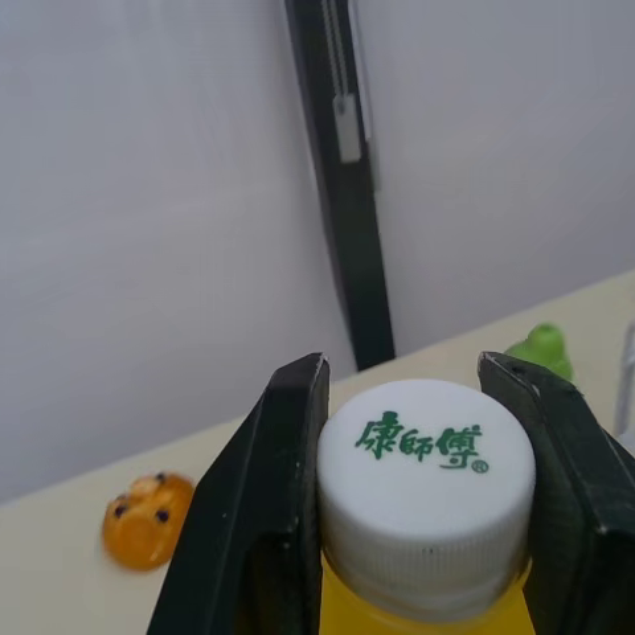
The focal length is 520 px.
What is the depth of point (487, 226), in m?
0.81
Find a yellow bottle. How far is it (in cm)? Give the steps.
Pixel: (427, 463)
Endpoints: (320, 507), (529, 507)
Size in pixels = 529 - 320 = 209 px
True size ≈ 2.8 cm
Depth = focal length × true size / size in pixels = 520 × 2.8 / 209 = 7.0 cm
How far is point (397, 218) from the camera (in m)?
0.75
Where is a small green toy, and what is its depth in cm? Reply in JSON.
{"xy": [541, 349], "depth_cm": 50.8}
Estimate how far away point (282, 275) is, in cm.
72.7
